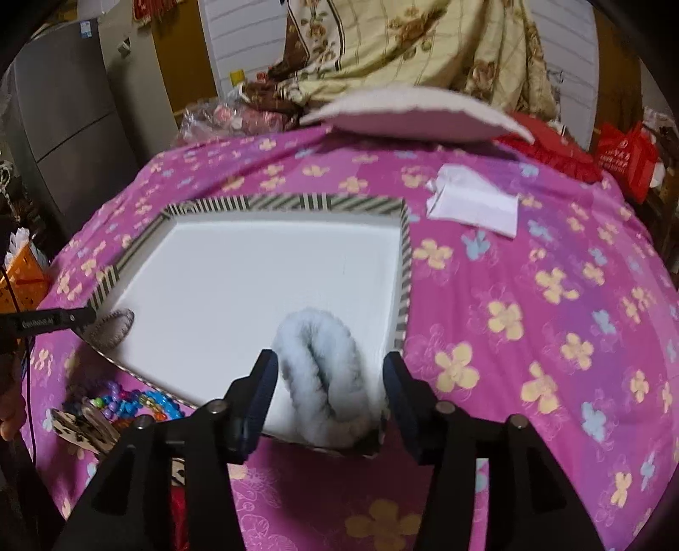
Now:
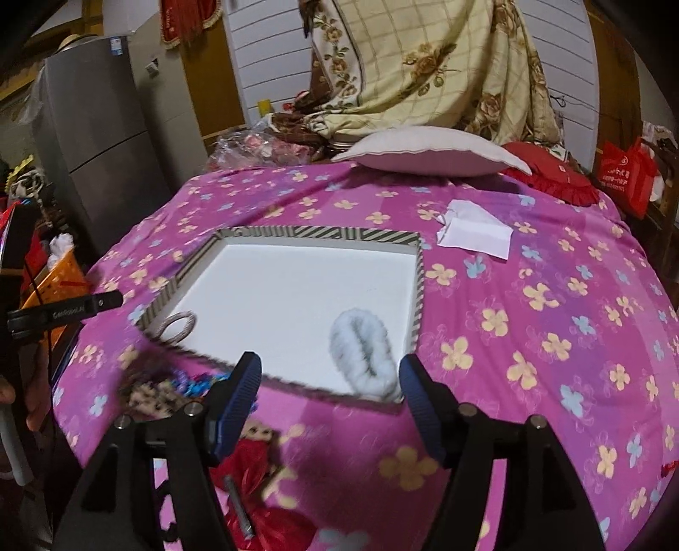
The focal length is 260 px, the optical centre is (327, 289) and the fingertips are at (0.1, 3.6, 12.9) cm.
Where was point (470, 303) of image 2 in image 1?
[472, 293]
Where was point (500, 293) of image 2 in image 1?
[510, 280]
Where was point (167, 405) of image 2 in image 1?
[89, 434]
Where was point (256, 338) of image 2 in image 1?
[197, 342]
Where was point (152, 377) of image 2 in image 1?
[87, 392]
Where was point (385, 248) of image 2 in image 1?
[361, 220]
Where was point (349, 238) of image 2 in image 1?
[313, 207]
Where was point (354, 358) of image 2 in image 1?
[305, 387]
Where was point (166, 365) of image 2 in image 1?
[102, 377]
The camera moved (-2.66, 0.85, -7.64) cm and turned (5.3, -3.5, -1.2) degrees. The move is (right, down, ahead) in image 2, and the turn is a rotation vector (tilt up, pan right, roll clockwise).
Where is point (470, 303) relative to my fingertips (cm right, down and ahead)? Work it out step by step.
In image 1: (472, 293)
Lens distortion: too large to triangulate
Depth ≈ 26.9 cm
Right of the camera ≈ 16.5 cm
Down from the camera ≈ 1.6 cm
Offset = (right, down, depth) − fingertips = (16.5, 1.6, 26.9) − (0.1, 3.6, 12.9) = (16.4, -2.0, 14.0) cm
Would closing now pinch that exact spot? no
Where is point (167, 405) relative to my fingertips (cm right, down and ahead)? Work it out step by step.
In image 1: (89, 434)
Lens distortion: too large to triangulate
Depth ≈ 17.5 cm
Right of the camera ≈ -13.7 cm
Down from the camera ≈ 9.9 cm
Offset = (right, down, depth) − fingertips = (-13.7, 9.9, 17.5) − (0.1, 3.6, 12.9) = (-13.8, 6.3, 4.6) cm
Would closing now pinch that exact spot? no
